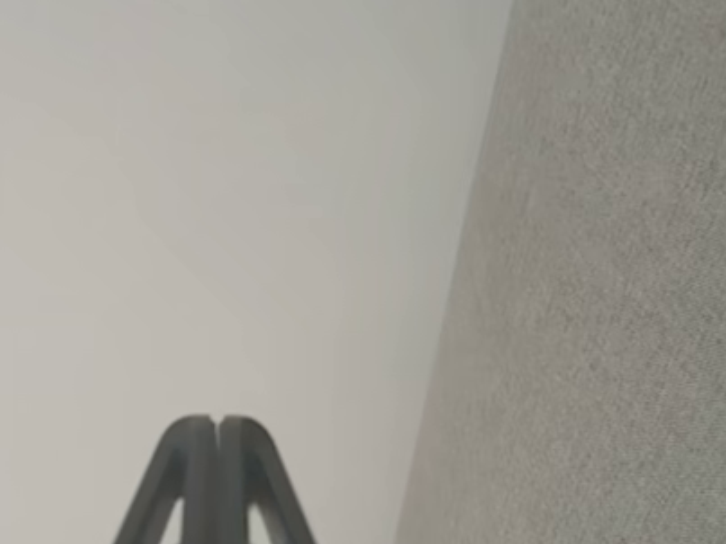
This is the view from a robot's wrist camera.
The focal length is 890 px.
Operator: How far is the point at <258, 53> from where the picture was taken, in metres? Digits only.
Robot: 0.498
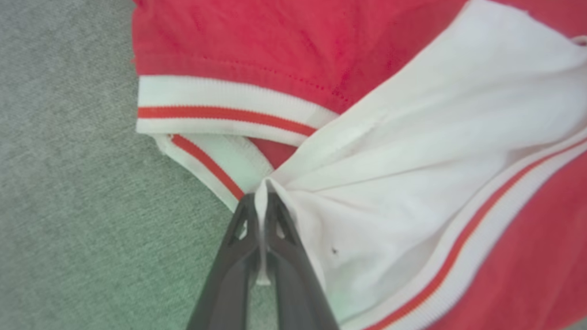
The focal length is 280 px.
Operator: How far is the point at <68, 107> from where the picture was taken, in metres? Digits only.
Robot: 0.112
